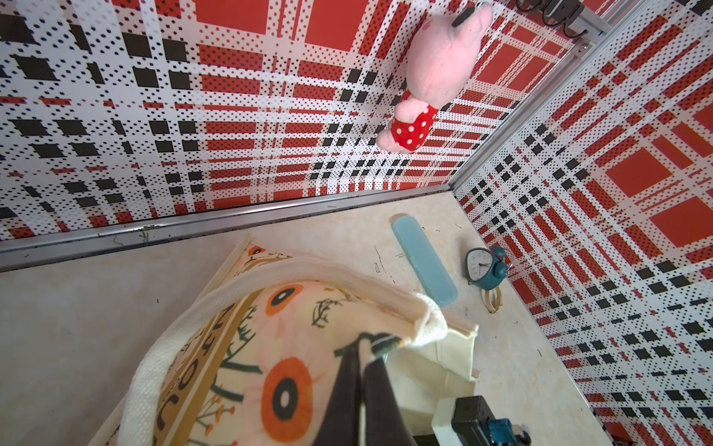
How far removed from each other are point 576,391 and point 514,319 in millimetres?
199

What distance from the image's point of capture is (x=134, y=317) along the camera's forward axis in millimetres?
350

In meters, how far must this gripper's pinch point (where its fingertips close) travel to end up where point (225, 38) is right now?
0.33

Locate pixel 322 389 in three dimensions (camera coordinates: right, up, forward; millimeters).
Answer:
(-16, -66, 104)

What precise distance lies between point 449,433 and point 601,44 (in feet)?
2.42

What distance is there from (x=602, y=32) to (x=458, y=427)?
28.16 inches

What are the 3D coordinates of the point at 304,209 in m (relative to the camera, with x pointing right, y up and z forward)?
(-0.126, 0.023, 0.574)

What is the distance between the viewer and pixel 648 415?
1.846ft

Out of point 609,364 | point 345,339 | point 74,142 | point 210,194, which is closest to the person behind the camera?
point 345,339

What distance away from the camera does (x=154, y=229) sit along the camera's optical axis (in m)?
0.43

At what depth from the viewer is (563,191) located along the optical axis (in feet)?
2.06

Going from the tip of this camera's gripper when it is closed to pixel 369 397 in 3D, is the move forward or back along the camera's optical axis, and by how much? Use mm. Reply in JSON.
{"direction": "back", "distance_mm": 25}

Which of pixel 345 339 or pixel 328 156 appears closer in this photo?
pixel 345 339

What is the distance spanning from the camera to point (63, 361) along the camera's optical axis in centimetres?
30.4

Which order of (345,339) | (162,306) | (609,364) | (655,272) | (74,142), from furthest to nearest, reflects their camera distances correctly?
1. (609,364)
2. (655,272)
3. (162,306)
4. (74,142)
5. (345,339)

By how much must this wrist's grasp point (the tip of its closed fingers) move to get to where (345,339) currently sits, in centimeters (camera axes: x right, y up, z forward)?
(-0.7, 0.2, 1.4)

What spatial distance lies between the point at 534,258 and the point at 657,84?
1.377 feet

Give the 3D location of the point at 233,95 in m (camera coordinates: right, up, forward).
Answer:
(-0.169, 0.156, 0.334)

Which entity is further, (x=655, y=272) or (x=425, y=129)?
(x=655, y=272)

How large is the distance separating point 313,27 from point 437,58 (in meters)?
0.15

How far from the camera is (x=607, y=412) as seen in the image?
62.5cm

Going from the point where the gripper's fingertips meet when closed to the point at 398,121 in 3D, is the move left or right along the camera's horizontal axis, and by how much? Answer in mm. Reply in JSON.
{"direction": "right", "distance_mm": 59}

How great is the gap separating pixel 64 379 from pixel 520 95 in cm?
94.0

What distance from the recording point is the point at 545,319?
711 millimetres

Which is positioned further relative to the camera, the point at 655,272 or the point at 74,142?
the point at 655,272

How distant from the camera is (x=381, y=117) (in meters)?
0.50

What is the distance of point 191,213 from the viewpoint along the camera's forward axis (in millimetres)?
486
